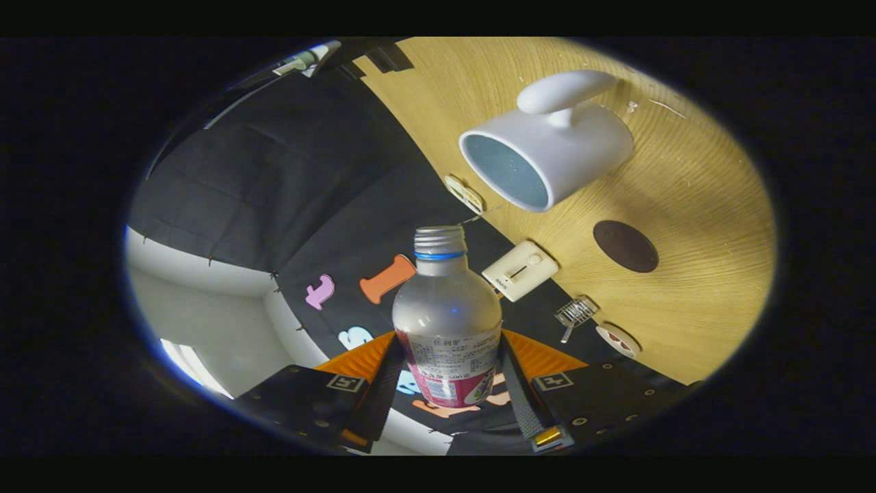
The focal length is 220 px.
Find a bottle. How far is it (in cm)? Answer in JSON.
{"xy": [445, 307], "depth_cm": 10.1}
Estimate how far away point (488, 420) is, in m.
0.677
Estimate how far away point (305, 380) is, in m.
0.066
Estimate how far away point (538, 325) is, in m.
0.682
